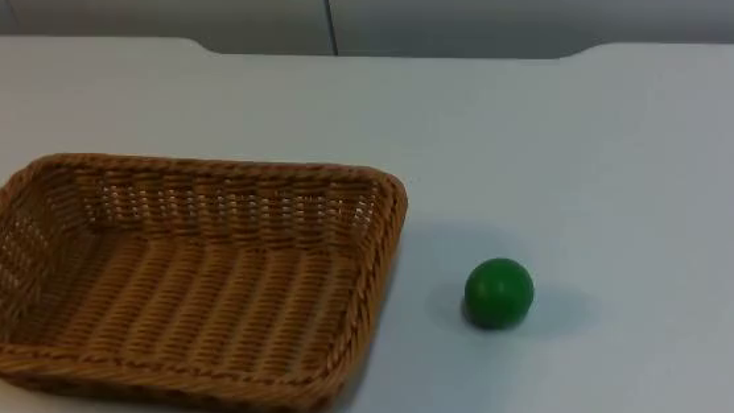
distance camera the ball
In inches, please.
19.5
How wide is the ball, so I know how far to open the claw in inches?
1.7
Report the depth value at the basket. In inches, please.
22.6
